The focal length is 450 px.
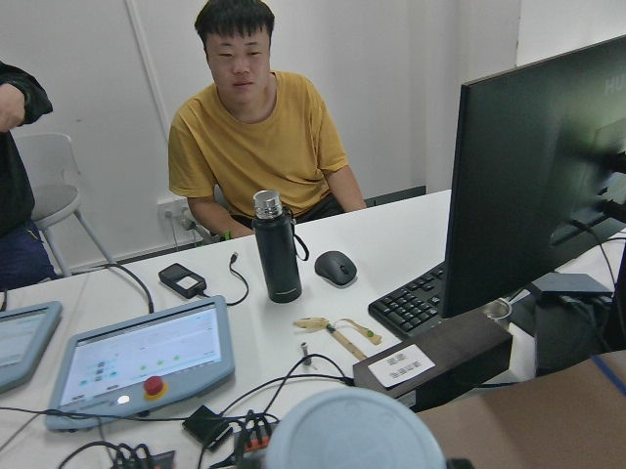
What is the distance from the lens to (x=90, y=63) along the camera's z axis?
1.97 metres

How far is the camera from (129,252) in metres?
2.42

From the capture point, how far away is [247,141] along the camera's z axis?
1380 millimetres

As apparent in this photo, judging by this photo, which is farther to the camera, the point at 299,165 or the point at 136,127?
the point at 136,127

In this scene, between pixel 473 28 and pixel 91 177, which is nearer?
pixel 473 28

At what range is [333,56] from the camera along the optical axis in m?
2.18

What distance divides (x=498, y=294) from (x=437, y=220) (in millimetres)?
475

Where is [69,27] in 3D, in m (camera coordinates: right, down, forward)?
(-1.021, -0.859, 1.883)

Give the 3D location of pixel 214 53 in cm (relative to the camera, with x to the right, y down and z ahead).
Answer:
(-25.3, -45.8, 115.2)

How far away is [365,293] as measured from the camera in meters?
0.89

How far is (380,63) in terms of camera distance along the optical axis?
2.26 metres

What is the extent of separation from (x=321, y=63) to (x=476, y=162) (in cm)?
185.8

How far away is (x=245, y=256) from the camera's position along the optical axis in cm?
106.9

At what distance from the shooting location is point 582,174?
58.7 centimetres

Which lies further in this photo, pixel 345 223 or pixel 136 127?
pixel 136 127

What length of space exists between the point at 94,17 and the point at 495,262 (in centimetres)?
197.8

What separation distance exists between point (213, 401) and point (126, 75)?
69.46 inches

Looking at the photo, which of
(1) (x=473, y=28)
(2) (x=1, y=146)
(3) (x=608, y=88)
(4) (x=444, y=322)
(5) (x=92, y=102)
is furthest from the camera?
(5) (x=92, y=102)

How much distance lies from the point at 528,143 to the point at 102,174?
211.8 cm

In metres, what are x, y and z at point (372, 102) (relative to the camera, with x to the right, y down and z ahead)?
(0.300, -0.679, 2.341)

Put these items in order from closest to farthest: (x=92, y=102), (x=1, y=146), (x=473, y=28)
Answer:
(x=1, y=146) → (x=473, y=28) → (x=92, y=102)

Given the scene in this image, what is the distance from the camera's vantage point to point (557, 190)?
57.7 cm

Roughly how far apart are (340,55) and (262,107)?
103.2cm
